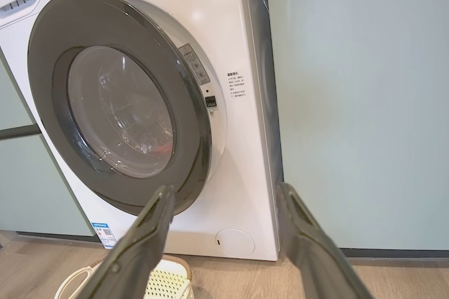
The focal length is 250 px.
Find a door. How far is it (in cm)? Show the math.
Location: (50, 59)
Opposite edges: (51, 0), (189, 206)
Apparent span = √((189 − 51)² + (206 − 0)²) = 248 px
True span ≈ 51.5 cm
Depth = focal length × true span / apparent span = 250 × 51.5 / 248 = 51.9 cm
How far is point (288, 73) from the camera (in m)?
0.471
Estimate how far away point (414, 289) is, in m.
0.586
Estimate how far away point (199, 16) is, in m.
0.456
